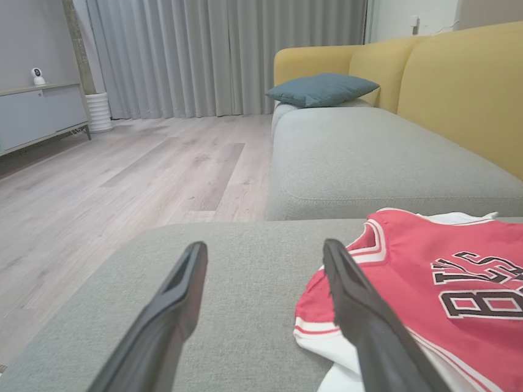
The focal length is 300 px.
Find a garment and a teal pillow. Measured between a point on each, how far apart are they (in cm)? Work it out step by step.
Garment: pixel (520, 303), depth ~ 22.9 cm
Teal pillow: pixel (321, 90), depth ~ 155.4 cm
Gap across the image ~ 77.0 cm
Depth gap = 155.4 - 22.9 = 132.5 cm
Total distance = sqrt(gap across the image**2 + depth gap**2) = sqrt(77.0**2 + 132.5**2) = 153.2 cm
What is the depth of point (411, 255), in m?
0.317
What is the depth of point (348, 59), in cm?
247.2
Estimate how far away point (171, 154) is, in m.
2.136
